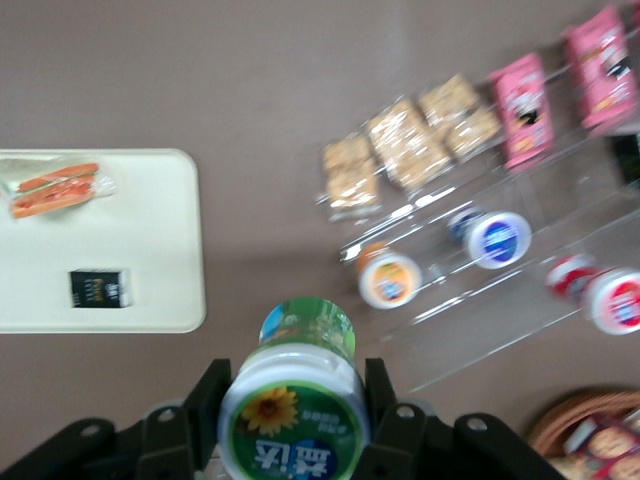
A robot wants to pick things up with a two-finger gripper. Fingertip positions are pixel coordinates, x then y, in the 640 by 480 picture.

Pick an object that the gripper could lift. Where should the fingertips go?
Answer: [[353, 293], [416, 255]]

